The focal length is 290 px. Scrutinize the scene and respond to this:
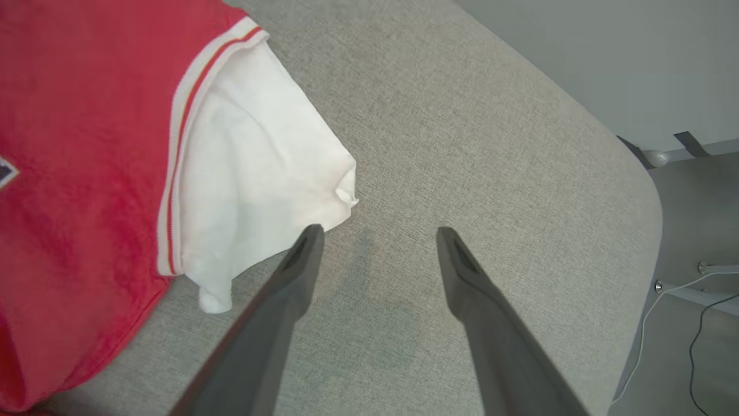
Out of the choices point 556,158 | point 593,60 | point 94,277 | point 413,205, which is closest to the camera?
point 94,277

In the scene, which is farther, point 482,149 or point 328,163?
point 482,149

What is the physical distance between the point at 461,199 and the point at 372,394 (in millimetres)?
148

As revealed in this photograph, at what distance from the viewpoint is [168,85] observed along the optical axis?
0.155 m

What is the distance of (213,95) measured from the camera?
164 mm

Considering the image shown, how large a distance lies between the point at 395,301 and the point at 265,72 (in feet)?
0.556

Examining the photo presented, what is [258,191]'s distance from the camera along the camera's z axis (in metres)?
0.169

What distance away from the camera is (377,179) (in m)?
0.195

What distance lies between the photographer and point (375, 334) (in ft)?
0.619

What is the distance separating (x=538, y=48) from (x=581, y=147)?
0.251 metres

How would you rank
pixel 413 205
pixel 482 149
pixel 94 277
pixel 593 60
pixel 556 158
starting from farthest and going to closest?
pixel 593 60, pixel 556 158, pixel 482 149, pixel 413 205, pixel 94 277

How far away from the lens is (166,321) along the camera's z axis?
0.159 m

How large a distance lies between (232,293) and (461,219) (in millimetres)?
161

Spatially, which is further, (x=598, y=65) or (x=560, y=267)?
(x=598, y=65)

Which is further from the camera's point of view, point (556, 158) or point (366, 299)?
point (556, 158)

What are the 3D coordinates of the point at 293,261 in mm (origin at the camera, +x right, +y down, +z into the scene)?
(-24, 17, 91)

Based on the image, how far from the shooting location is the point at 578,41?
380 millimetres

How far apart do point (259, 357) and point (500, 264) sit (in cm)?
20.1

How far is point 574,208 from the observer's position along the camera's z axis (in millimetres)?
247

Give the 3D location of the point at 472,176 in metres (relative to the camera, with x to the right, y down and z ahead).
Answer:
(0.079, -0.024, 0.217)

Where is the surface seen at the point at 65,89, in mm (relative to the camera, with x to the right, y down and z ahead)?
(-162, -63, 143)

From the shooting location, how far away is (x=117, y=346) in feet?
0.492

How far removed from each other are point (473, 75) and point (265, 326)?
0.239 metres
